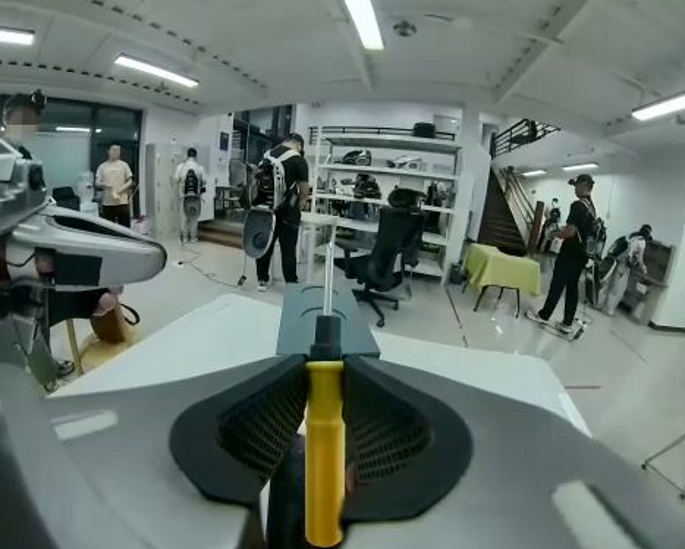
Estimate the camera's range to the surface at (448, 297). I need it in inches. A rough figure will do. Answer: 102 inches
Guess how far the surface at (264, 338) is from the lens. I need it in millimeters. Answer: 422 millimeters
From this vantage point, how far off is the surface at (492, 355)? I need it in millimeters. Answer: 425 millimeters
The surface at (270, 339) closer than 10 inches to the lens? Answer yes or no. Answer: no
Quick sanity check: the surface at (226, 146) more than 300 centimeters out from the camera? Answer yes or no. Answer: yes
